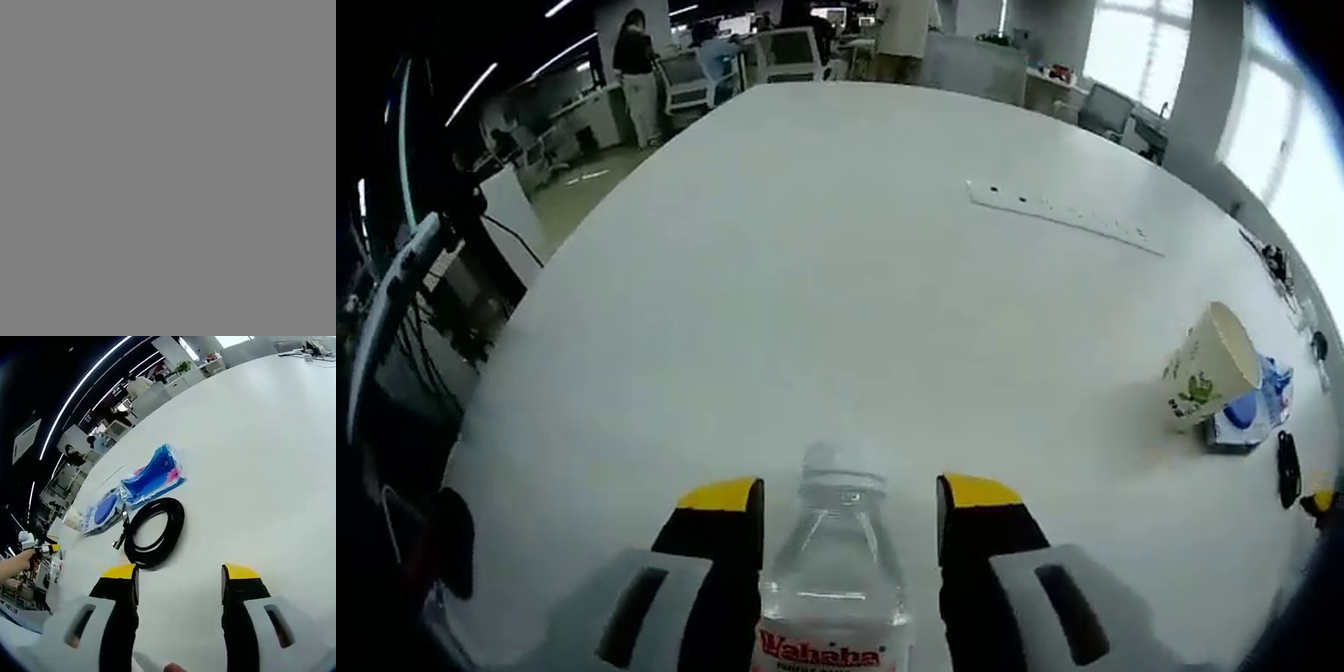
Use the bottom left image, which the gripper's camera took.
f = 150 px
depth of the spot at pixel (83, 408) roughly 4007 mm
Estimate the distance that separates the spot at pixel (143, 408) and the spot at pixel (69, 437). roughly 4774 mm
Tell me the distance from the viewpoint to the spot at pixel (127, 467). roughly 459 mm
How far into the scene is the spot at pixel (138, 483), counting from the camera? roughly 287 mm
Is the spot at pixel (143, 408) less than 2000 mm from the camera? yes
